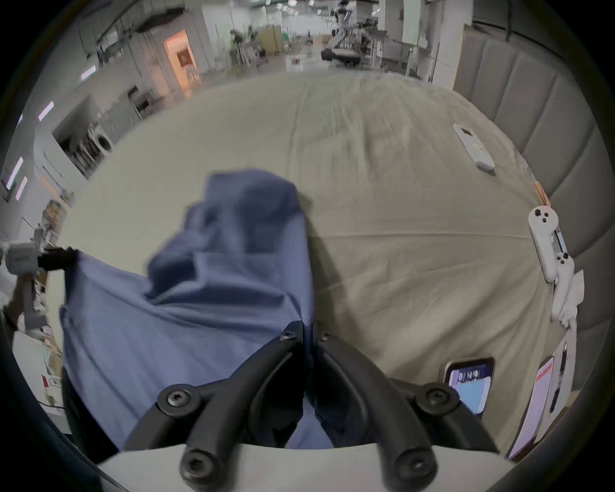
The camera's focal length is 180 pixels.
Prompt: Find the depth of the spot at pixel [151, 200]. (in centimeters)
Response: The spot at pixel [151, 200] sits about 23.3 centimeters away.

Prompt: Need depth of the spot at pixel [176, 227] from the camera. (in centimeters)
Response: About 19.8 centimeters.

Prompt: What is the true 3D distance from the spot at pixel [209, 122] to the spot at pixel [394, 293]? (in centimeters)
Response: About 49.9 centimeters apart.

